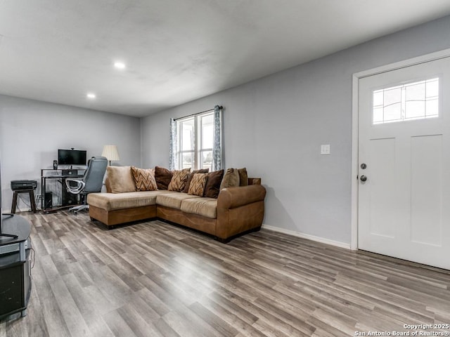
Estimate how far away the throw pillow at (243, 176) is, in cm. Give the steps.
Opposite edges: (242, 167), (244, 186)
Physical size ≈ 29.8 cm
Size in the image = sqrt((244 - 242)^2 + (186 - 167)^2) = 19 px
Focal length ≈ 220 px
Distance from the camera = focal length * physical size / size in the image = 220 * 29.8 / 19 = 345.1 cm
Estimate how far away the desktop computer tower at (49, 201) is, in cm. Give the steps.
Opposite edges: (48, 191), (48, 208)
Physical size ≈ 38.5 cm
Size in the image = 208 - 191 = 17 px
Distance from the camera = focal length * physical size / size in the image = 220 * 38.5 / 17 = 498.2 cm
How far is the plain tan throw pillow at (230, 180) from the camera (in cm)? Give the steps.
Opposite edges: (229, 168), (229, 187)
Physical size ≈ 29.1 cm
Size in the image = 187 - 168 = 19 px
Distance from the camera = focal length * physical size / size in the image = 220 * 29.1 / 19 = 336.9 cm
